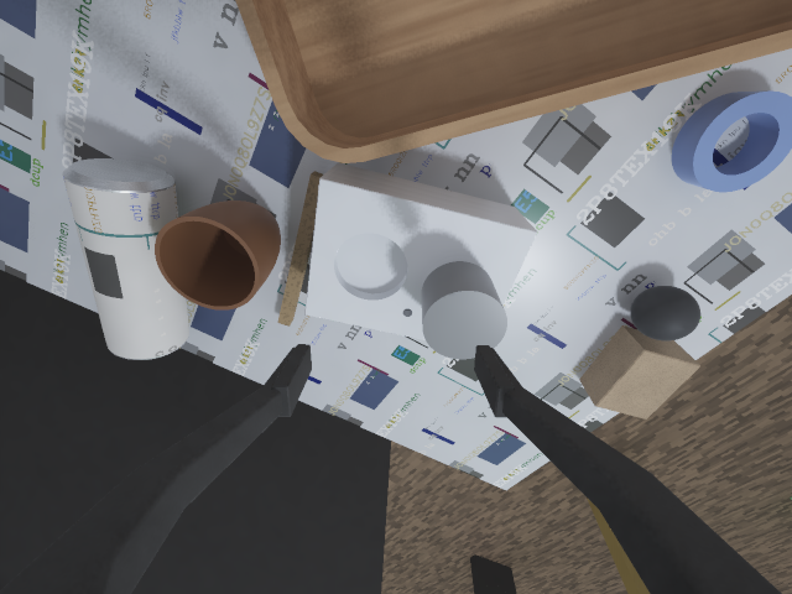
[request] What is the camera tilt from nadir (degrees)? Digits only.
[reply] 31
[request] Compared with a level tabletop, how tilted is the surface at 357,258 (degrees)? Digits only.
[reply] 0
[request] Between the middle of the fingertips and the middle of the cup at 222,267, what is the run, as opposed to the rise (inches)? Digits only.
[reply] 4
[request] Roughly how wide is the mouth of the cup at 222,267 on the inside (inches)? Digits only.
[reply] 2
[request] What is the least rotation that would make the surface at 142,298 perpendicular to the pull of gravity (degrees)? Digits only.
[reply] 37
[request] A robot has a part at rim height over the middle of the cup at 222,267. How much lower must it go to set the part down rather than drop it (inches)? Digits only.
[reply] 2
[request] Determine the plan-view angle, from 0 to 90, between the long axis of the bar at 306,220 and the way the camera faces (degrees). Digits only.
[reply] 16
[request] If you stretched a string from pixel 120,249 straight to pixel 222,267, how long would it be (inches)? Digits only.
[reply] 2
